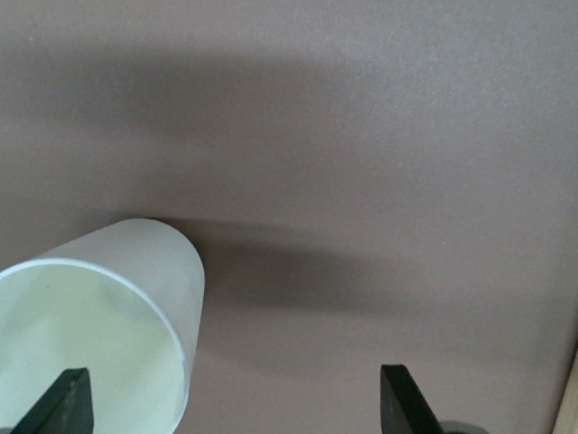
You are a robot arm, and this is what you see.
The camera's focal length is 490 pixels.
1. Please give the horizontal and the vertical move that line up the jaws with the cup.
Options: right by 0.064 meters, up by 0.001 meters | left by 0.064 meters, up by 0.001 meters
left by 0.064 meters, up by 0.001 meters
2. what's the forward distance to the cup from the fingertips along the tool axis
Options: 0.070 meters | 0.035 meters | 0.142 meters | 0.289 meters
0.070 meters
